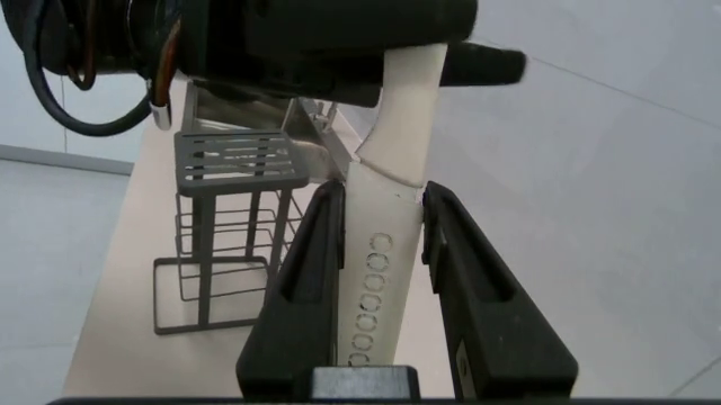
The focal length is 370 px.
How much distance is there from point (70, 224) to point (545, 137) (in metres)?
1.672

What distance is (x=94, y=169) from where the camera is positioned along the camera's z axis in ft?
5.489

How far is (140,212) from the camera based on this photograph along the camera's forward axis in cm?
54.1

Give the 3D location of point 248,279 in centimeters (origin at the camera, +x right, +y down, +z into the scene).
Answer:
(-14.6, 10.0, 48.4)

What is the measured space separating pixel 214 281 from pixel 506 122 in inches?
22.04

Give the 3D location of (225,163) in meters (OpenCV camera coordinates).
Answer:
(-0.121, -0.037, 0.333)

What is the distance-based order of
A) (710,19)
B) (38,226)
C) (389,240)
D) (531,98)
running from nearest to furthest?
1. (389,240)
2. (710,19)
3. (531,98)
4. (38,226)

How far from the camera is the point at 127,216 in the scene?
528 millimetres

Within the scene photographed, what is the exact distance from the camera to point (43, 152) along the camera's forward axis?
157.6 centimetres

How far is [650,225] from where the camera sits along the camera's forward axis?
445mm

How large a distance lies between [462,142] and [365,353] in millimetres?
718

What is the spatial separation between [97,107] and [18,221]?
0.529 meters

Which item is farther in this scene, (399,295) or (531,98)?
(531,98)

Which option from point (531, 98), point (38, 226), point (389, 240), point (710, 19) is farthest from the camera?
point (38, 226)

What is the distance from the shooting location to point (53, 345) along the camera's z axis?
1048 mm

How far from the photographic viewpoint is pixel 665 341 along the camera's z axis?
42.7cm

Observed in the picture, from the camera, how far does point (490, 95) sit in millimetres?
713

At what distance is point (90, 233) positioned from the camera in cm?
141.8

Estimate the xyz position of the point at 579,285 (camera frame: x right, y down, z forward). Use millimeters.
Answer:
(320, 118, 528)

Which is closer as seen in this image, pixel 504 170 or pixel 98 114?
pixel 504 170

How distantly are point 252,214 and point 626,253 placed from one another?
490 mm

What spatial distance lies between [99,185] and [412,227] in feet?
6.349

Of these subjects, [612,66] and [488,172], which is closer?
[612,66]
